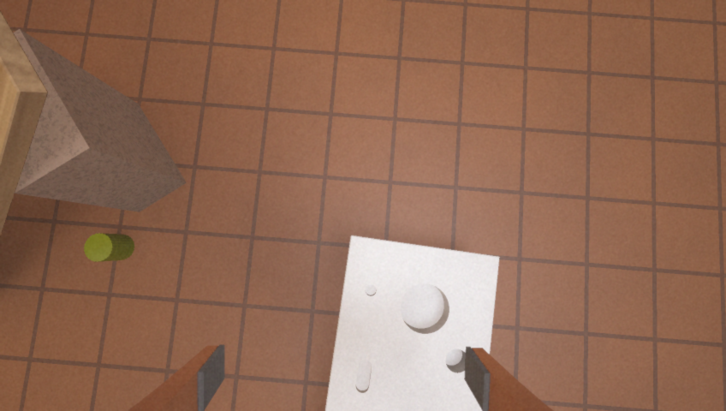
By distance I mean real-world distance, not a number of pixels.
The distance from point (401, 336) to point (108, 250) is 179 mm.
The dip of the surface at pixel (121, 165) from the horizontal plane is 90 degrees.
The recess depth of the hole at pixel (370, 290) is 4 mm.
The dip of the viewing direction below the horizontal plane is 84 degrees.
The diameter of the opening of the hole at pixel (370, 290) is 6 mm.
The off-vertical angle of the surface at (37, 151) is 90 degrees.
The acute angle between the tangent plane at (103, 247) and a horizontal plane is 0 degrees.
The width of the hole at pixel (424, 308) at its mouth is 25 mm.
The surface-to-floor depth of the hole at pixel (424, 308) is 12 mm.
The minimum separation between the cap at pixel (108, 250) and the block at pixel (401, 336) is 141 mm.
